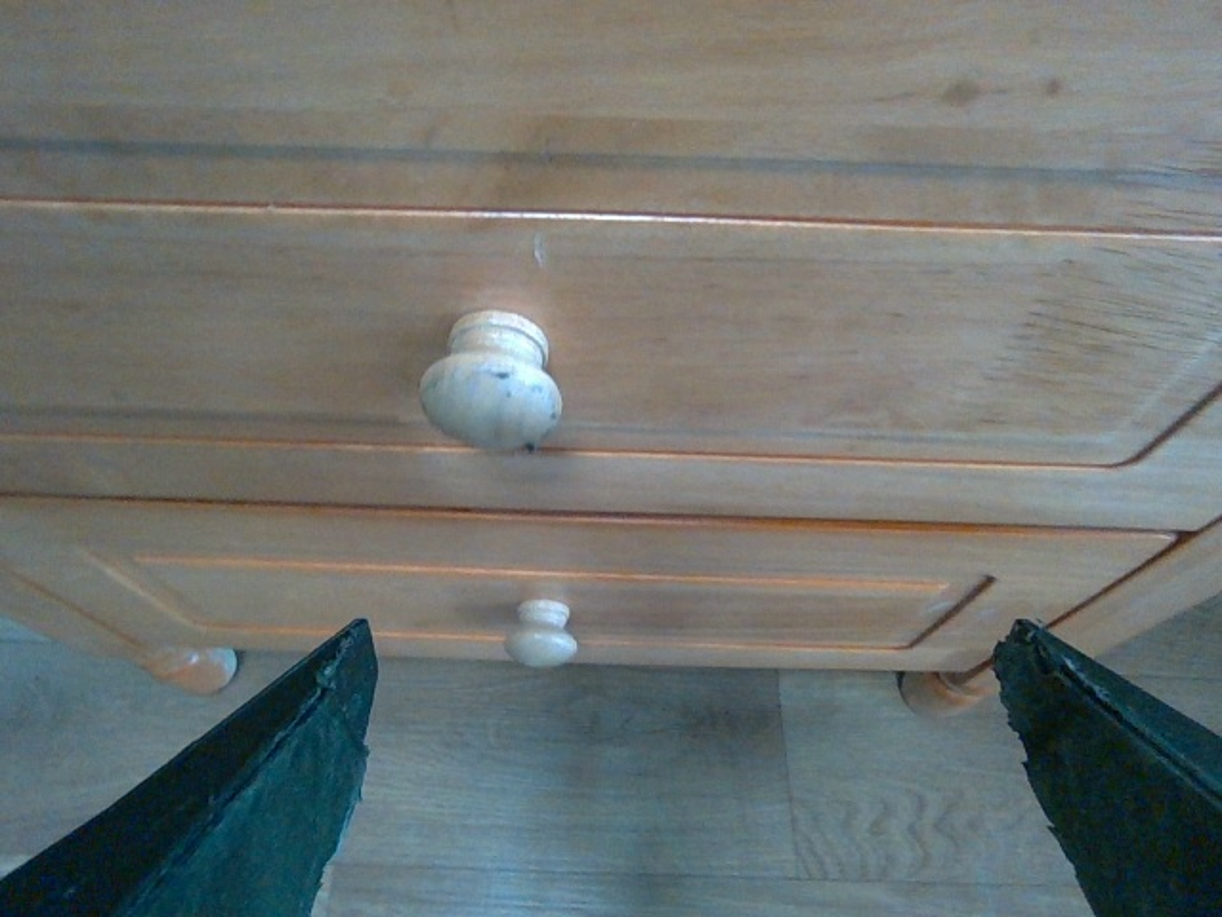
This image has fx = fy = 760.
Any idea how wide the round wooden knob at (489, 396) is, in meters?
approximately 0.022 m
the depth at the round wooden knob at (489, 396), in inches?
approximately 5.1 in
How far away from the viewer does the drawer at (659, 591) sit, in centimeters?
approximately 25.3 cm
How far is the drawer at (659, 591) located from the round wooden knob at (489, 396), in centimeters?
approximately 13.9 cm
